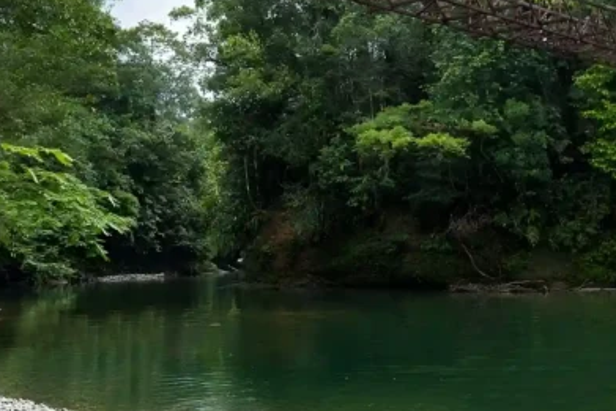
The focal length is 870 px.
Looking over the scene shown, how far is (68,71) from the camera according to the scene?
21033 mm

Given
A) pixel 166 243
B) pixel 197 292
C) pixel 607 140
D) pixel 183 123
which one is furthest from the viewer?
pixel 183 123

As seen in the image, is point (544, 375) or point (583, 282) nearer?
point (544, 375)

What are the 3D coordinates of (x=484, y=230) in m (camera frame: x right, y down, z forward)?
(6.55, 0.93, 32.50)

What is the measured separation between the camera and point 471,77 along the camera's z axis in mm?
30376

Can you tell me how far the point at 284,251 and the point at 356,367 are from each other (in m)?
24.0

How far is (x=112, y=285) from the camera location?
42.5 m

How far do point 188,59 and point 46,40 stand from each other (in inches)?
1048

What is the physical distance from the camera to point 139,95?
1857 inches

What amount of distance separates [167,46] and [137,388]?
42246mm

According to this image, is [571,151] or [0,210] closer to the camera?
[0,210]

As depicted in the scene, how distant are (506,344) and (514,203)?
1635cm

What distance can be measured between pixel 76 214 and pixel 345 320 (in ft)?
26.7

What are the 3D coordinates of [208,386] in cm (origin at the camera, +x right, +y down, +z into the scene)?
(-141, 255, 1227)

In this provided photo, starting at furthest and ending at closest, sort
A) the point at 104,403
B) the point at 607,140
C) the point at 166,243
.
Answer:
the point at 166,243, the point at 607,140, the point at 104,403

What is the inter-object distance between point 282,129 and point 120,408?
88.1 ft

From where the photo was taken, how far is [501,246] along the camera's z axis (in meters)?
32.3

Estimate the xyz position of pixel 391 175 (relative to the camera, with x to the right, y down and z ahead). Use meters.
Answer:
(3.21, -1.17, 33.56)

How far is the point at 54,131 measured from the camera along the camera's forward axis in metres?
23.0

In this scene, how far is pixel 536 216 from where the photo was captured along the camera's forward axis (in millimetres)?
31299

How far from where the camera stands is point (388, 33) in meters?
34.0

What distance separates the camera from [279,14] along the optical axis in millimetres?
37926
